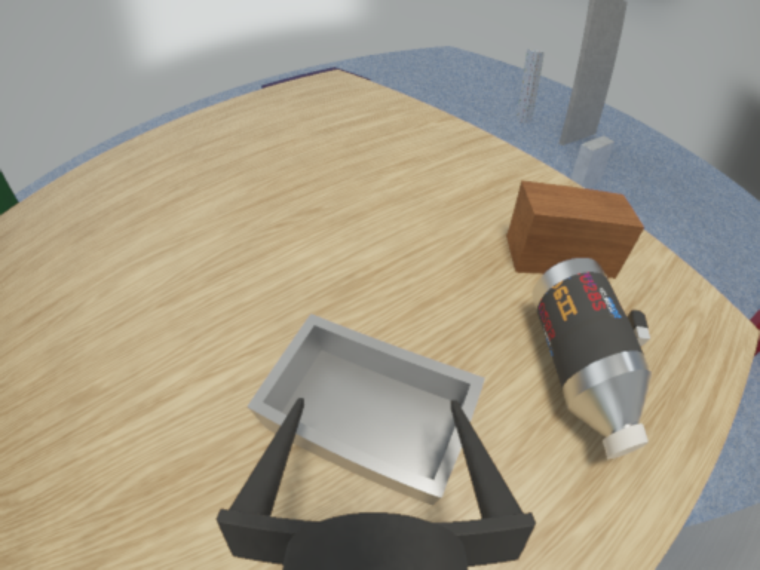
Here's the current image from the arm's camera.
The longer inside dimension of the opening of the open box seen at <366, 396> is 112 mm.
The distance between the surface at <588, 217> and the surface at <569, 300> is 95 mm.
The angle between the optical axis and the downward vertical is 41°.
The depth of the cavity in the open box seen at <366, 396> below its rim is 34 mm.
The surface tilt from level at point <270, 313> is 0°.
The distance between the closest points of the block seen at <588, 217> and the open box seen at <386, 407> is 144 mm.
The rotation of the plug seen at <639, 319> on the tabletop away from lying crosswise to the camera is 77°.
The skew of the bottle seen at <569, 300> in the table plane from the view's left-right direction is 88°.
